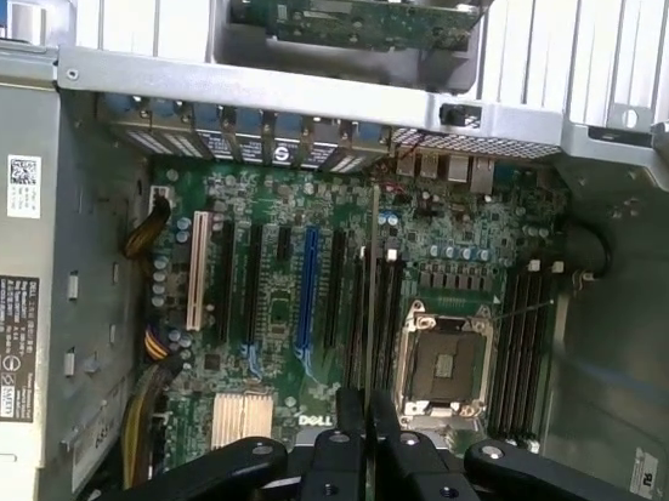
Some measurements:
Of the surface at (147, 114) and the surface at (512, 176), which lies nearer to the camera? The surface at (147, 114).
Distance from the surface at (538, 94) to the surface at (216, 159) (cm)? 27.3 centimetres.
So how far is the surface at (17, 250) from the surface at (147, 114) (cm)? 9.0 centimetres.
Which object, the surface at (538, 94) or the surface at (17, 250), has more distance to the camera? The surface at (538, 94).
Can you estimate how far the surface at (512, 176) is from the surface at (182, 43) (cm)? 27.6 centimetres.
